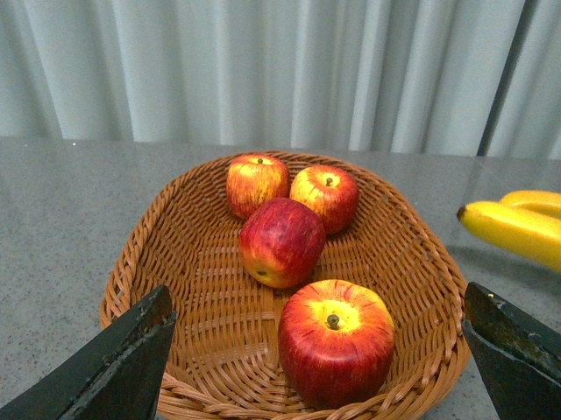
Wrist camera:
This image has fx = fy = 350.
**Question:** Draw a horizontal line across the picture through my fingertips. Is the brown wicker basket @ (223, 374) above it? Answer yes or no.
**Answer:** No.

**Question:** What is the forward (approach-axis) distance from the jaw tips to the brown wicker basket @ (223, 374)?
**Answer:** 6.8 centimeters.

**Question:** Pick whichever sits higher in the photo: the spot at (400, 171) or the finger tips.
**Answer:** The spot at (400, 171).

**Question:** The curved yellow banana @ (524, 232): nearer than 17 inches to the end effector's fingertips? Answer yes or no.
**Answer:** Yes.

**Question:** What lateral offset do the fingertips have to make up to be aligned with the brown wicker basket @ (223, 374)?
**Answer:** Left: 4.6 centimeters.

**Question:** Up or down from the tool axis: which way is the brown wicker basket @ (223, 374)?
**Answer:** Down.

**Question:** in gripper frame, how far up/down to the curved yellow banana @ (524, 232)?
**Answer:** Down: 8.8 centimeters.

